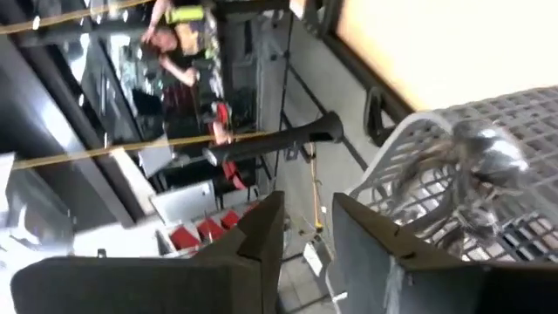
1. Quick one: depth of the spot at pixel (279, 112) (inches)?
Approximately 127.6 in.
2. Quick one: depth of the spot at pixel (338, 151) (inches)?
Approximately 89.4 in.
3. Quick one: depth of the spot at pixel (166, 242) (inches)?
Approximately 142.7 in.
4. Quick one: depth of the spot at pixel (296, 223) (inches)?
Approximately 149.7 in.
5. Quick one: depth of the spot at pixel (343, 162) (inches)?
Approximately 88.3 in.
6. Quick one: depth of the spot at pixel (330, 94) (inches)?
Approximately 84.9 in.
